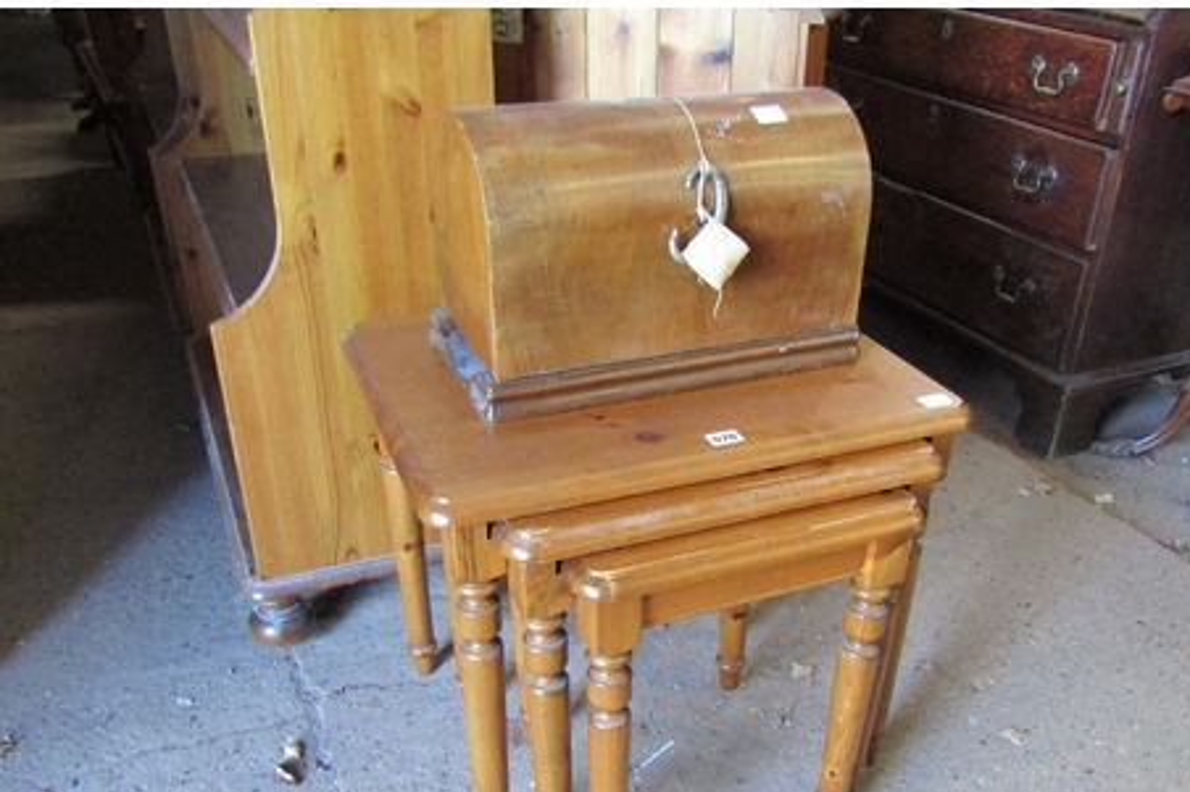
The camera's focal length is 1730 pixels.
depth from camera for the wooden sewing machine case
The wooden sewing machine case sits about 170 centimetres away.
For the log: distance between the wooden sewing machine case at pixel 627,235 and the table top at pixel 625,432?
About 19 centimetres, straight-line.
I need to know which of the turned wooden table leg at pixel 483,685 and point 156,630 is farther from the camera.
Point 156,630 sits farther back.
When you look at this photo, can you tell me which of the two, point 51,545 or point 654,201, is positioned farther away from the camera that took it?
Probably point 51,545.
What's the camera depth reading for point 775,246?
The camera is 177 centimetres from point 775,246.
Guess how far the table top at pixel 625,432 is from the lens.
173 centimetres from the camera.
Can you measure the turned wooden table leg at pixel 483,685 to point 51,545?
It comes to 106 centimetres.
